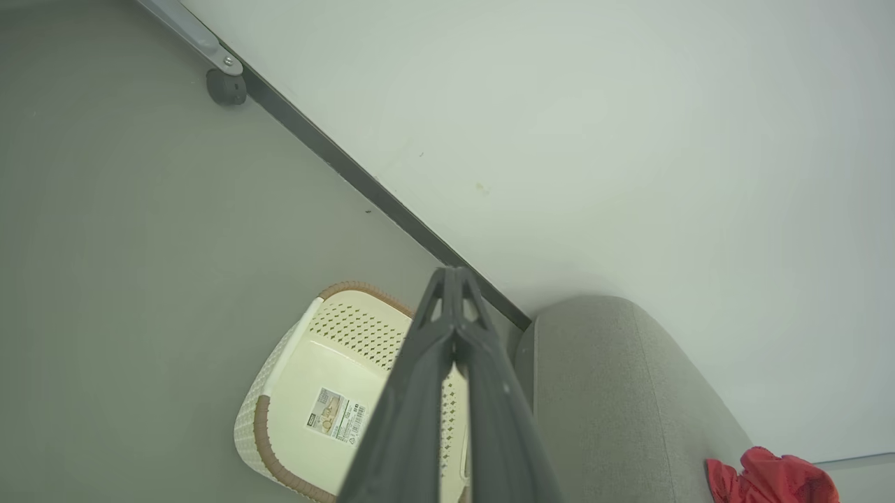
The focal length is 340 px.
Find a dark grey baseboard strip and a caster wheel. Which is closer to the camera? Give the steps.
Dark grey baseboard strip: at (262, 93), depth ~ 60.8 cm
Caster wheel: at (225, 84), depth ~ 54.1 cm
Depths: 54.1 < 60.8
Answer: caster wheel
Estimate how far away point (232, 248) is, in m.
0.491
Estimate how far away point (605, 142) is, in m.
0.561
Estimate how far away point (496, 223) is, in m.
0.715
